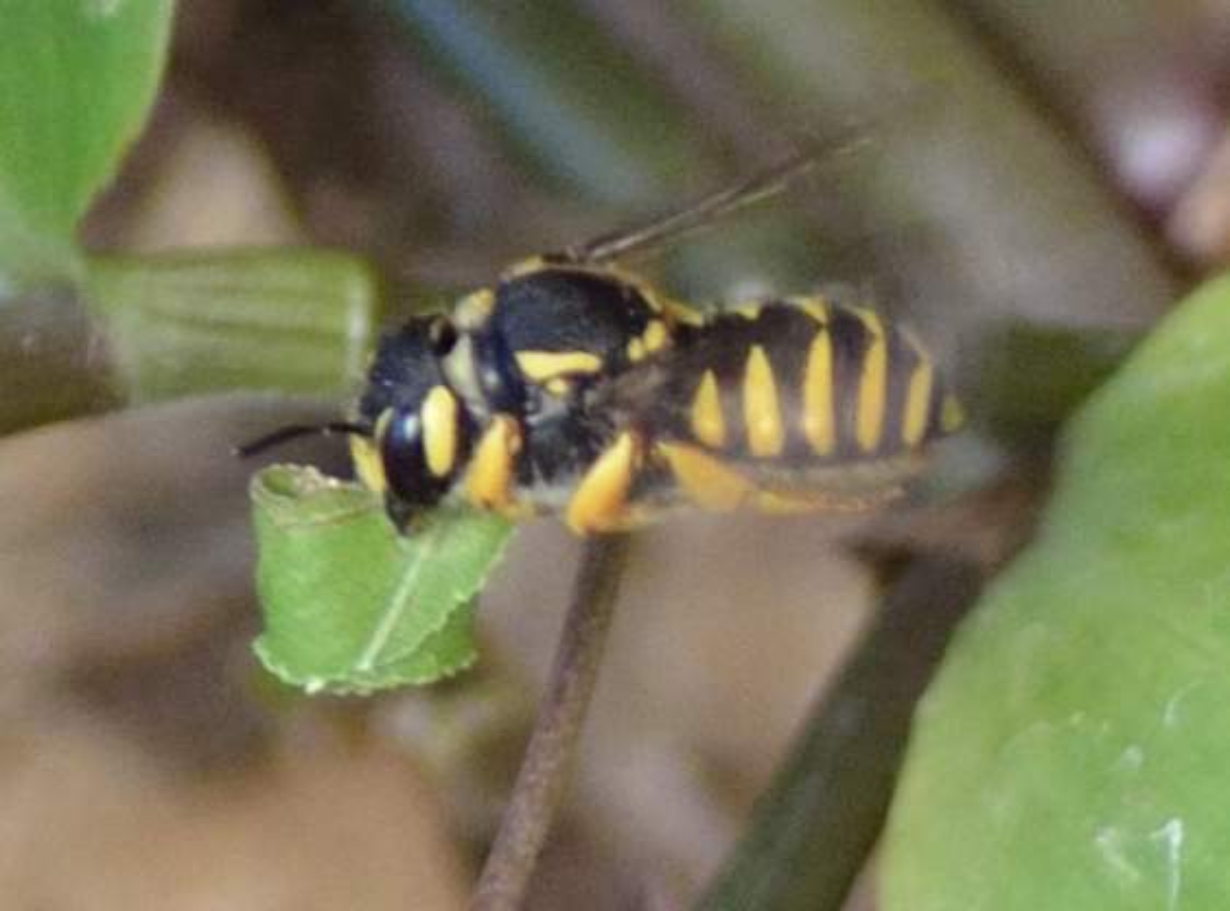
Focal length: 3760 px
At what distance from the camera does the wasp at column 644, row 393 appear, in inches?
3.1 in

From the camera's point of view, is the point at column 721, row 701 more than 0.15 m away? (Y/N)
N

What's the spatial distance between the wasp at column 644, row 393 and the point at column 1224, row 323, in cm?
1.2 cm

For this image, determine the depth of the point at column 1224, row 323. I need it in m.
0.078 m

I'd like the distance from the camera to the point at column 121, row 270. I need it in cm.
7.5 cm

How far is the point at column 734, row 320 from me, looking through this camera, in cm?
7.9 cm

